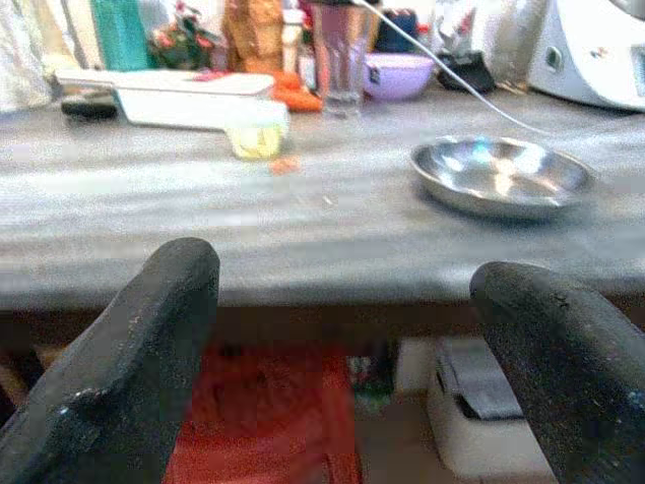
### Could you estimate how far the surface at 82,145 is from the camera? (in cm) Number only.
50.2

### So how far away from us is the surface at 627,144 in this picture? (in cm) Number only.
50.4

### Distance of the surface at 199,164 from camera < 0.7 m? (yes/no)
yes

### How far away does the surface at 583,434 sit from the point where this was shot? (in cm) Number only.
6.6

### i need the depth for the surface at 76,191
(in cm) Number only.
38.4

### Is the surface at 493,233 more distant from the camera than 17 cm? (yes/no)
yes

